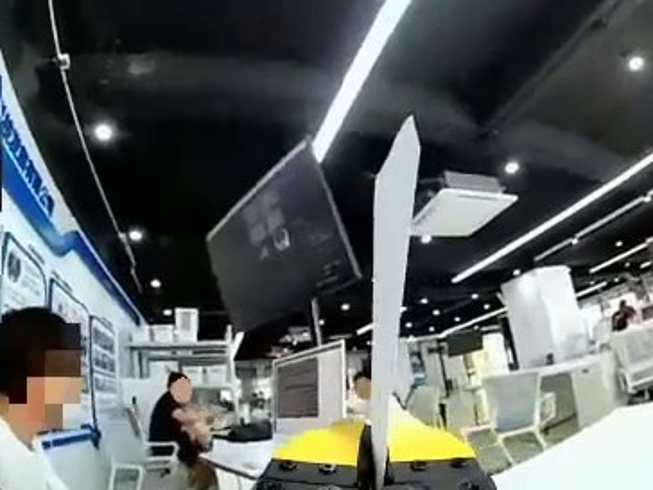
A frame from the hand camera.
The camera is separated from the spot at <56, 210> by 233.4 cm.
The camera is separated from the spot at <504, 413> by 225.5 cm.
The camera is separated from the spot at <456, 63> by 229.0 cm.
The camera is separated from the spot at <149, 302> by 552.5 cm.
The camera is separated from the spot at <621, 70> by 212.7 cm.
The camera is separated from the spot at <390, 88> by 251.5 cm.
